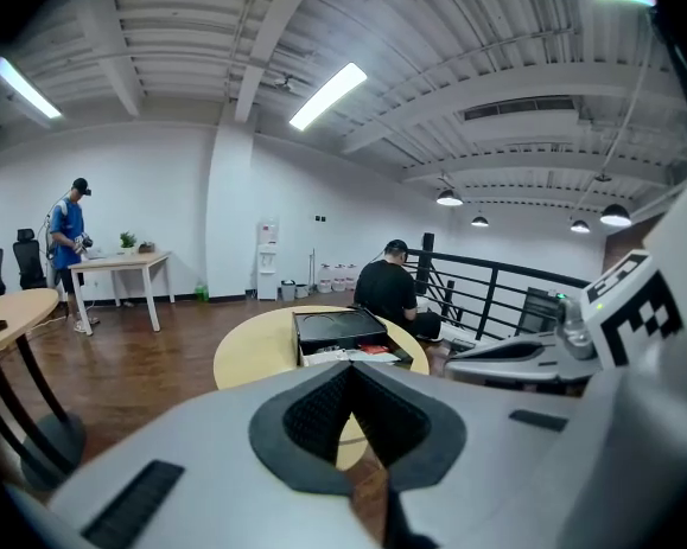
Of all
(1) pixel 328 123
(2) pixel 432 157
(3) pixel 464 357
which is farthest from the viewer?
(2) pixel 432 157

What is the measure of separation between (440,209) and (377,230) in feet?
9.574

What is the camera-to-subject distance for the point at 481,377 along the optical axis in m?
0.110

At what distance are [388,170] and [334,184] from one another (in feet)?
4.803

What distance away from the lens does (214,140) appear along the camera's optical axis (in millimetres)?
1869

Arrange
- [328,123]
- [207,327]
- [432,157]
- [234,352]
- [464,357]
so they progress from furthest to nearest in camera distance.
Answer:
[432,157] > [328,123] > [207,327] > [234,352] > [464,357]

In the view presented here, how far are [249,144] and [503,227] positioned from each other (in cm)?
651.5

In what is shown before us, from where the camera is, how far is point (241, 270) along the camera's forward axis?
7.988ft

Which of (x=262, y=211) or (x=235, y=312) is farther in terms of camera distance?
(x=262, y=211)

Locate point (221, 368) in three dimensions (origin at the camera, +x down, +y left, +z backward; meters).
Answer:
(0.218, 0.285, -0.346)

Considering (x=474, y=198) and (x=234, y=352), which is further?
(x=474, y=198)

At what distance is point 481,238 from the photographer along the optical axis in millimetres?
4730

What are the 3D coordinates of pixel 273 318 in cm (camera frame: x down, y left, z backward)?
(16.3, 25.9, -63.1)

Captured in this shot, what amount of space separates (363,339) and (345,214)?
3226 millimetres

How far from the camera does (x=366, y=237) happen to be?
3.744 metres

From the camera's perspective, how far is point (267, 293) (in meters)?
2.575

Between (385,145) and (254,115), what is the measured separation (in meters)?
2.295

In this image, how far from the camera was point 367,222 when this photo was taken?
3680 millimetres

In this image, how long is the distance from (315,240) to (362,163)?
6.147 feet

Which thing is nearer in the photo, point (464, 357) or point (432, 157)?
point (464, 357)

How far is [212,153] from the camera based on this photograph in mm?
1823

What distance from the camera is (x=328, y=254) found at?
3335 millimetres

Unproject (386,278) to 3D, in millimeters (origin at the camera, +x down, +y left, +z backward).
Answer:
(29, -334, -1375)
